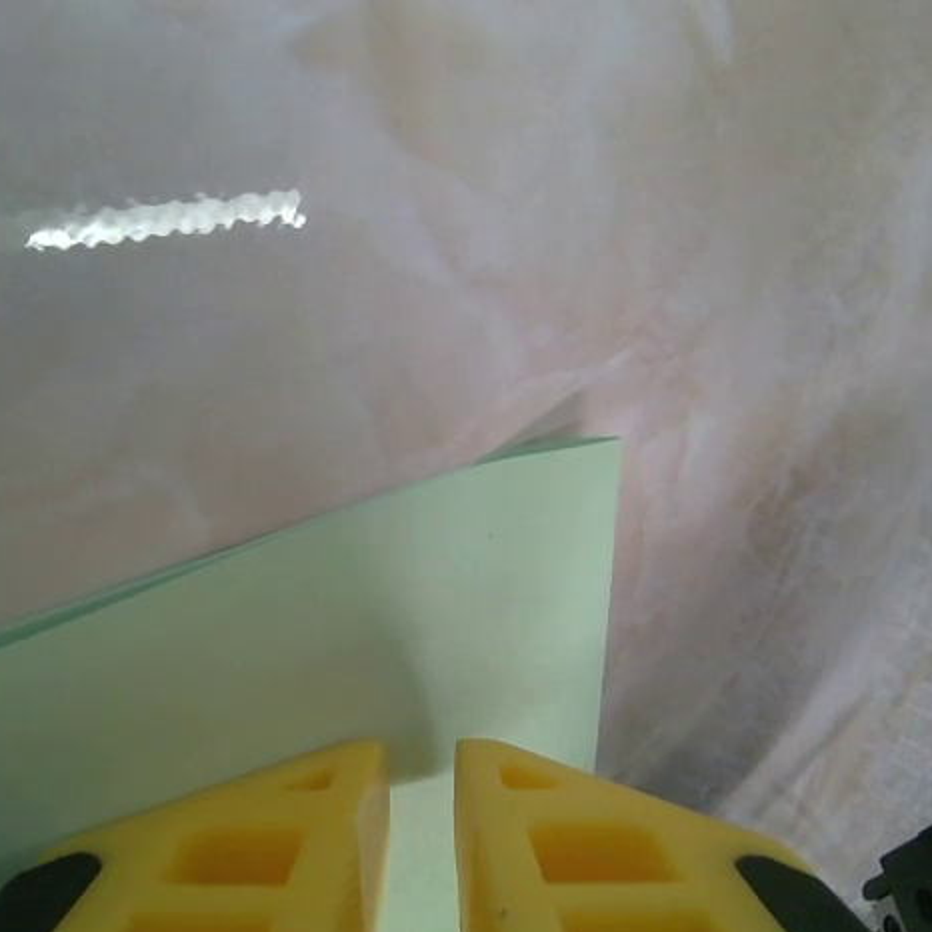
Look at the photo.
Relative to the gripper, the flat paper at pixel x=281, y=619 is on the left.
